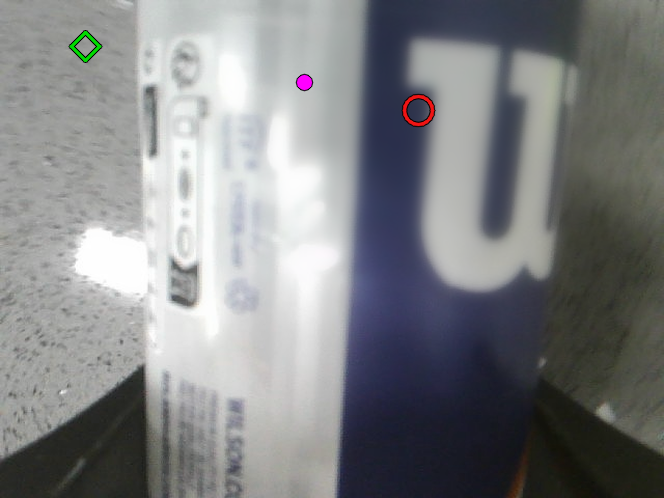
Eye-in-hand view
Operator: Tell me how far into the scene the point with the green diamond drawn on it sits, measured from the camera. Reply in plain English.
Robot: Close to 193 millimetres.
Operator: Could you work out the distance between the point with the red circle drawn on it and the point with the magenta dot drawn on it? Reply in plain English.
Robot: Approximately 14 millimetres.
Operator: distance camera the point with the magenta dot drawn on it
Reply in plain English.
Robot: 61 millimetres from the camera.
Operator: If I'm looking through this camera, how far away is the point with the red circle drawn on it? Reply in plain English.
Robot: It's 62 millimetres away.
